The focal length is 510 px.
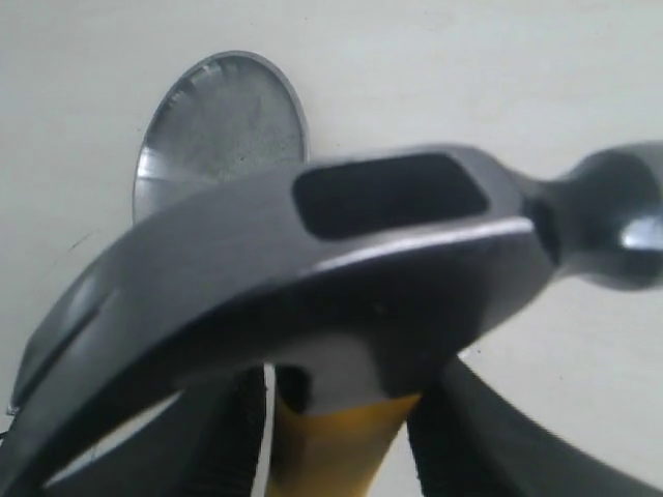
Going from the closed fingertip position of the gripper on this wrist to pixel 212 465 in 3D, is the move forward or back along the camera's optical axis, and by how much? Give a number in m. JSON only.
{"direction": "back", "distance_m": 0.046}

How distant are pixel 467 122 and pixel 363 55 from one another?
0.09 metres

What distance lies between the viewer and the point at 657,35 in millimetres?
230

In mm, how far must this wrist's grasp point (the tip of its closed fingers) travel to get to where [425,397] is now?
27

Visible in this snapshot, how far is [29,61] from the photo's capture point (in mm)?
669

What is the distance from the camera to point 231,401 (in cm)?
8.7

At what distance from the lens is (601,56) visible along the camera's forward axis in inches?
9.60

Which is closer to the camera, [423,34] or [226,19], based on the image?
[423,34]

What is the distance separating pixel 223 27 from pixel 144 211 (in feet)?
0.56

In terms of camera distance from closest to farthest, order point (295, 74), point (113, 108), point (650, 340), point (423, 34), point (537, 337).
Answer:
point (650, 340) → point (537, 337) → point (423, 34) → point (295, 74) → point (113, 108)

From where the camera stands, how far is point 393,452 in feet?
0.96

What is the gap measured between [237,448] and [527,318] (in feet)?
0.65

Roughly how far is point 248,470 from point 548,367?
0.617ft

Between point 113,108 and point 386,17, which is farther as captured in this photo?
point 113,108

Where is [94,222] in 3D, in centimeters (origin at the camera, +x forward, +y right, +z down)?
(53.2, -24.3, -0.7)

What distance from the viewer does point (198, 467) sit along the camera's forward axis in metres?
0.07

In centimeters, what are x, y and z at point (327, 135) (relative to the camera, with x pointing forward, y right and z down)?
(34.5, -0.1, -6.4)

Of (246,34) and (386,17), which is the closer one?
(386,17)

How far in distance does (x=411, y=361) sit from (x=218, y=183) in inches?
13.77

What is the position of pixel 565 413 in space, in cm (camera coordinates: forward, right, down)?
(23.9, 10.9, 8.6)

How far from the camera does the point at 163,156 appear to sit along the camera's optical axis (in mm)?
440

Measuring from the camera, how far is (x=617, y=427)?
0.742 ft

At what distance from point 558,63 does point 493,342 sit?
5.64 inches

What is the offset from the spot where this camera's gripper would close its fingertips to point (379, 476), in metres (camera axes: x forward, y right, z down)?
(0.177, 0.027, 0.109)

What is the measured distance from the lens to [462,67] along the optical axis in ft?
0.94

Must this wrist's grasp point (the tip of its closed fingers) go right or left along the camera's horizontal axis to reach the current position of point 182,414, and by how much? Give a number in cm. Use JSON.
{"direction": "left", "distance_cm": 2.5}

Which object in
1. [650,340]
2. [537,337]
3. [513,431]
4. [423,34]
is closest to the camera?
[513,431]
